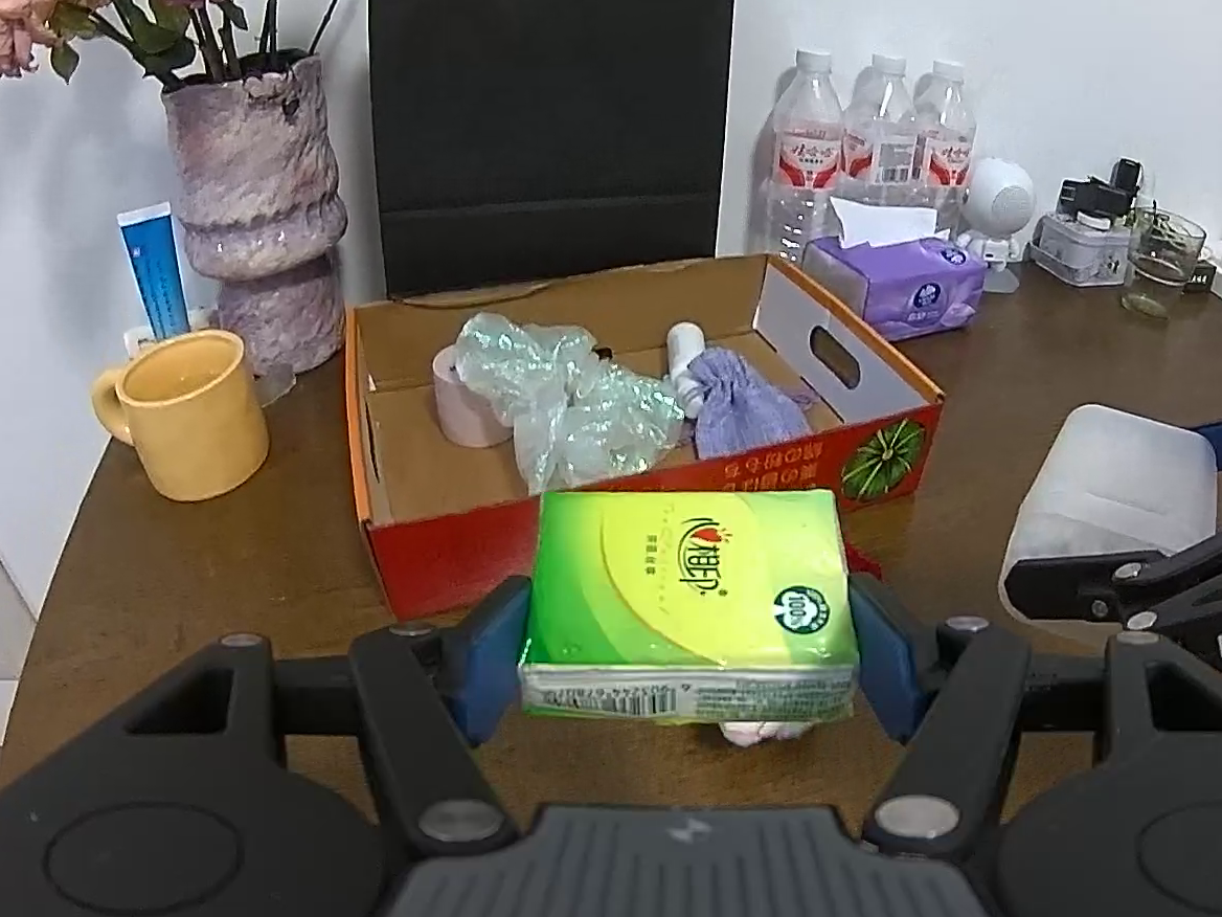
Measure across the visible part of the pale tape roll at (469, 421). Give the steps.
True size ≈ 6.4 cm
Edge pixels: (432, 365), (487, 446)
Size in pixels = √((487 - 432)² + (446 - 365)²) = 98 px
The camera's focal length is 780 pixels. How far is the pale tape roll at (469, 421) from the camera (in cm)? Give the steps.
Depth = focal length × true size / size in pixels = 780 × 6.4 / 98 = 50.9 cm
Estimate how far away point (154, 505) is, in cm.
42.9
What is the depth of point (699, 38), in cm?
51.4
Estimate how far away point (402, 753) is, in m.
0.069
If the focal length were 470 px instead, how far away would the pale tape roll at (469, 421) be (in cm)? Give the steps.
Depth = focal length × true size / size in pixels = 470 × 6.4 / 98 = 30.7 cm
